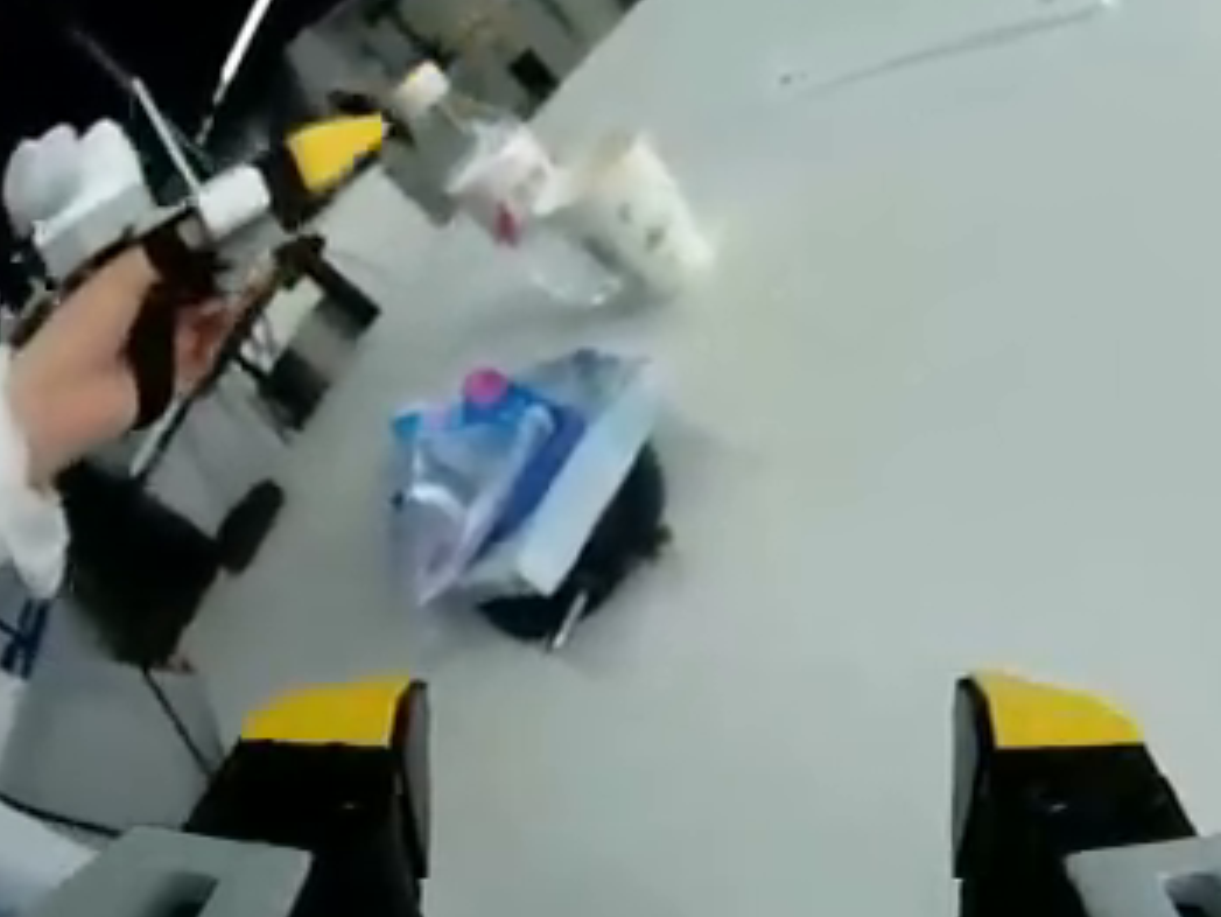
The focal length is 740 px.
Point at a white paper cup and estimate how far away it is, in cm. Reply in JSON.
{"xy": [627, 215], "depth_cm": 36.8}
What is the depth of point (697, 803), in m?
0.20
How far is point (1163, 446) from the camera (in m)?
0.17
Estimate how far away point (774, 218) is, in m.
0.39
